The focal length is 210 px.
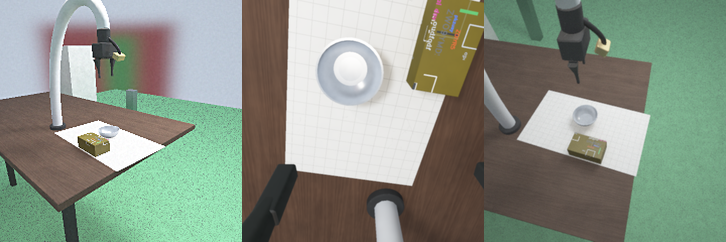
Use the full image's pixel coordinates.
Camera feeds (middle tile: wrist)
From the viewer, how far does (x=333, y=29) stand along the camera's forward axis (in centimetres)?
34.9

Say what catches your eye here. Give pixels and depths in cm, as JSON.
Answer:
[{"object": "bowl", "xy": [349, 71], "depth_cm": 37.6}, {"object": "box", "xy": [447, 45], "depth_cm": 31.0}]

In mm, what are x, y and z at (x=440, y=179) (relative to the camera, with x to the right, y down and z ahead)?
(182, 137, 492)

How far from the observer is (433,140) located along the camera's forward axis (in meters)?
0.45

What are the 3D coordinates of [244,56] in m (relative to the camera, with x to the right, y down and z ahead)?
(-0.204, -0.112, 0.367)

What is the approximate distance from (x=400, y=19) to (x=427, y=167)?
31.2 cm

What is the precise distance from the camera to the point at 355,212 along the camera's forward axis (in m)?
0.54

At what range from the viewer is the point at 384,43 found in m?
0.36

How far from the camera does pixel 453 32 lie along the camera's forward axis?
0.994 feet

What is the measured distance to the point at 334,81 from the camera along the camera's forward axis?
379mm

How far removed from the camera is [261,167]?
0.47 meters

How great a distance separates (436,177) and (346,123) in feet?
0.81

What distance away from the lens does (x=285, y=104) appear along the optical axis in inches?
15.99

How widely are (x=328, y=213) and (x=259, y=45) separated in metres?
0.41

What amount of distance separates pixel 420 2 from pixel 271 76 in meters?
0.28
